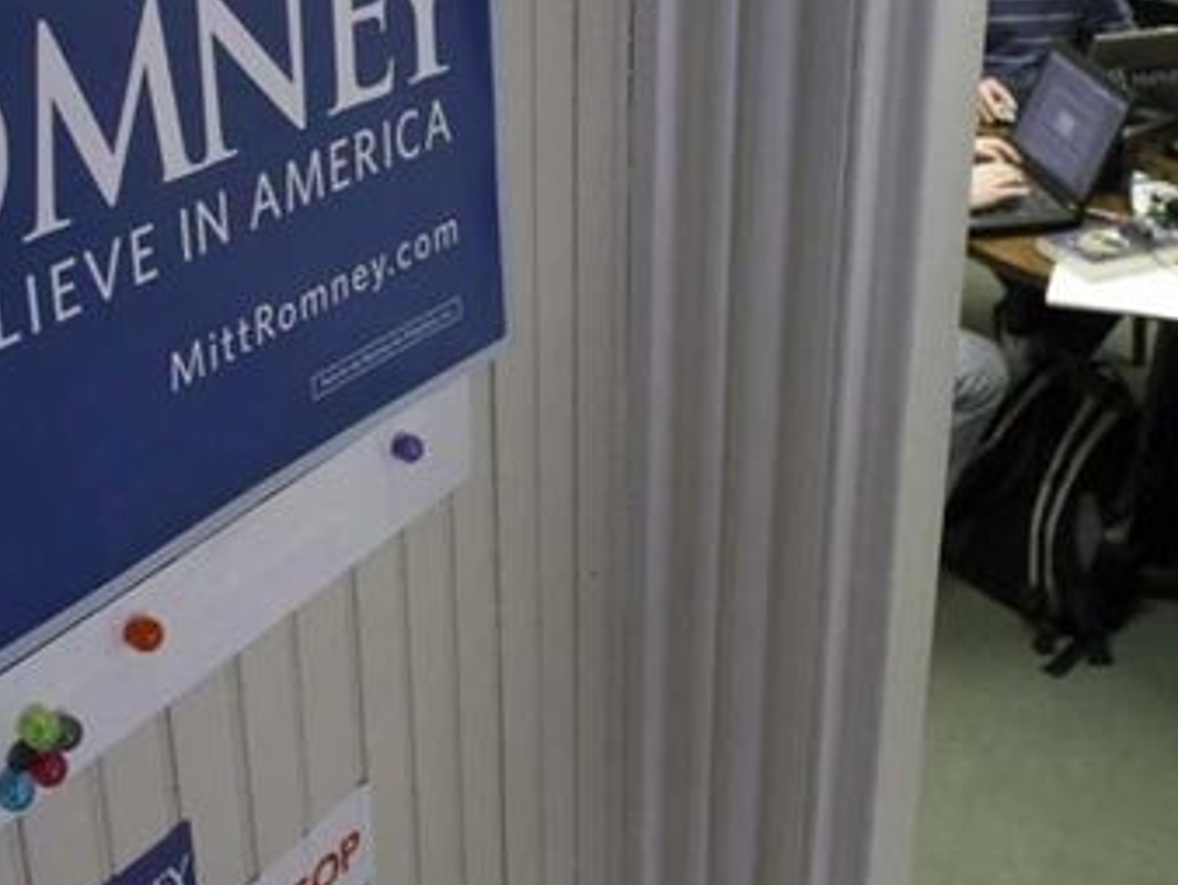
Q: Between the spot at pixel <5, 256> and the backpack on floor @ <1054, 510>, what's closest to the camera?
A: spot at pixel <5, 256>
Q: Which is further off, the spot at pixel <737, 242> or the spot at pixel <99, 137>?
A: spot at pixel <737, 242>
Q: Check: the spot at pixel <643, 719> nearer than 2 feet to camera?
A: No
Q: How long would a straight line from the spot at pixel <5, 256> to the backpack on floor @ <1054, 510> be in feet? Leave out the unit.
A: 7.5
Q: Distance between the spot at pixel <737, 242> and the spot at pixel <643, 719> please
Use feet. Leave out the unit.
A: 1.3
